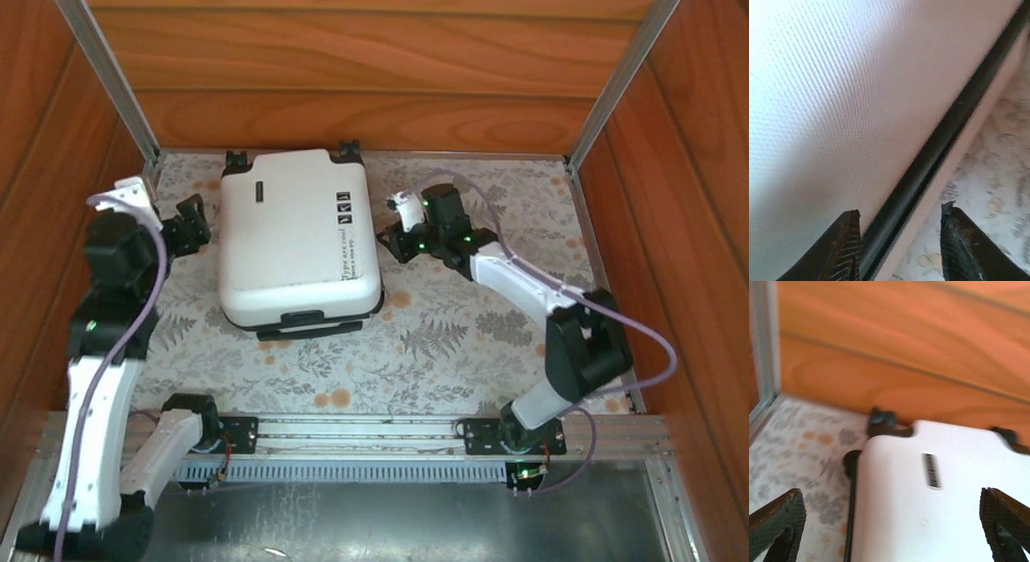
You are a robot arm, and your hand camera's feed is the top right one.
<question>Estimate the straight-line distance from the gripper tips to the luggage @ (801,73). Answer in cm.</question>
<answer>~5.5 centimeters.</answer>
